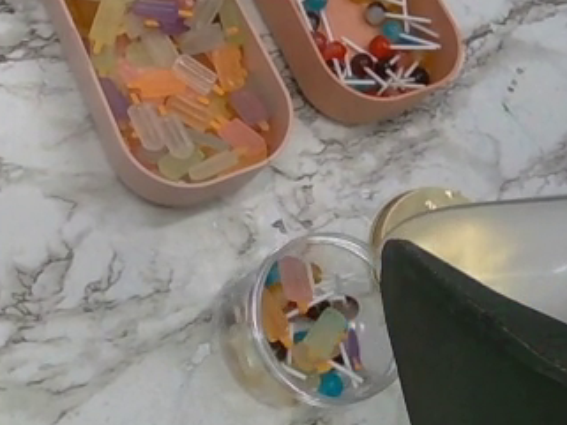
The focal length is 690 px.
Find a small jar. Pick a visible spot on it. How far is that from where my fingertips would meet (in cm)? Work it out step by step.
Where the fingertips would meet: pixel (174, 255), depth ≈ 14.9 cm
Small jar: pixel (302, 334), depth ≈ 36.3 cm
Ahead = object depth - fingertip depth = 36.3 - 14.9 = 21.4 cm
Right of the fingertips ≈ 5.8 cm
Down from the fingertips ≈ 6.9 cm
Distance = √(ahead² + right² + down²) = √(21.4² + 5.8² + 6.9²) = 23.2 cm
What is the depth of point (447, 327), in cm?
11.0
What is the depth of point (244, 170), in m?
0.365
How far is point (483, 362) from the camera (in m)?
0.096
